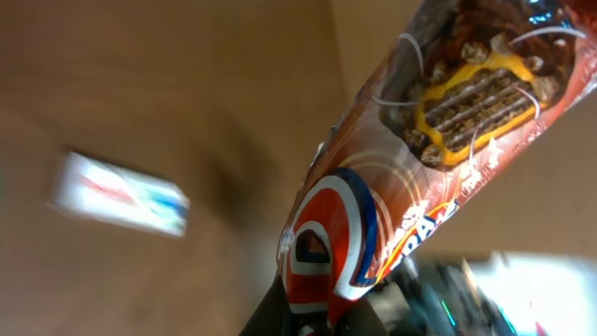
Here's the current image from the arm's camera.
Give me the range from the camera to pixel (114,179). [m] 0.37 m
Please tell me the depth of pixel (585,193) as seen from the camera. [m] 0.67 m
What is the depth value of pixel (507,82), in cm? 7 cm
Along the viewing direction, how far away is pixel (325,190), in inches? 3 in
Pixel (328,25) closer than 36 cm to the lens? no
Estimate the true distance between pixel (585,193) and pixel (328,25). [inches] 28 in
